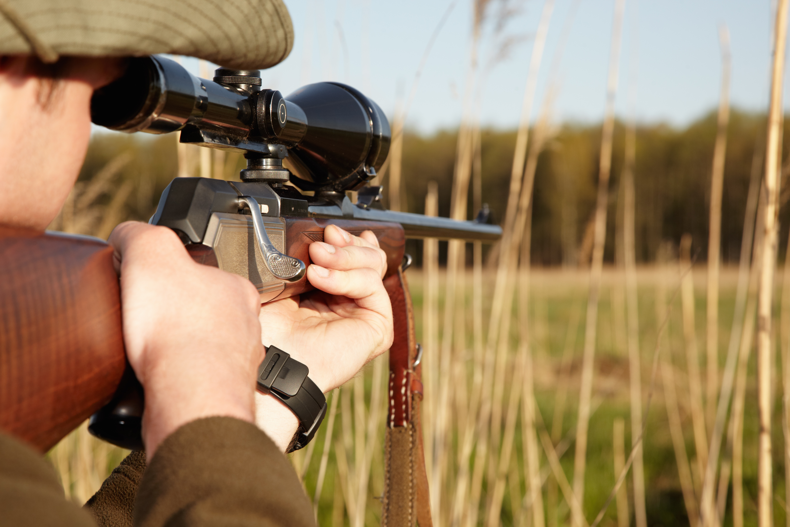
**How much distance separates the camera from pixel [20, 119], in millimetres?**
approx. 385mm

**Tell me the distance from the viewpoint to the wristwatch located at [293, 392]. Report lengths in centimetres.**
approx. 54.4cm

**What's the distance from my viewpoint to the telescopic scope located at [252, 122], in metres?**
approx. 0.526m

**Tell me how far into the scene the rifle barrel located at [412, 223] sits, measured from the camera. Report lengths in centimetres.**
approx. 72.3cm

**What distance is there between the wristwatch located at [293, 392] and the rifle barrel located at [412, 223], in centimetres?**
approx. 23.1cm

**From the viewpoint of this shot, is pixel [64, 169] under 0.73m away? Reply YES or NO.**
YES

